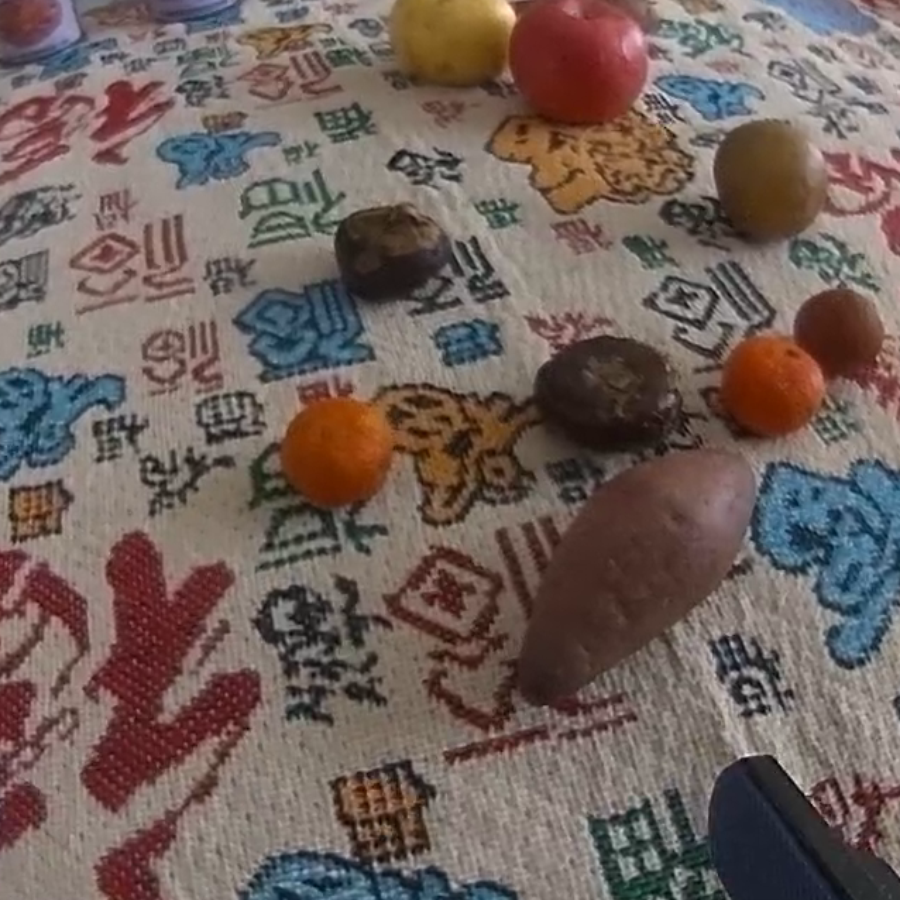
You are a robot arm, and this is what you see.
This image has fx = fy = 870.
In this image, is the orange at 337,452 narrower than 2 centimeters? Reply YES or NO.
NO
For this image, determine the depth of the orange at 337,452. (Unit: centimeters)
24 centimeters
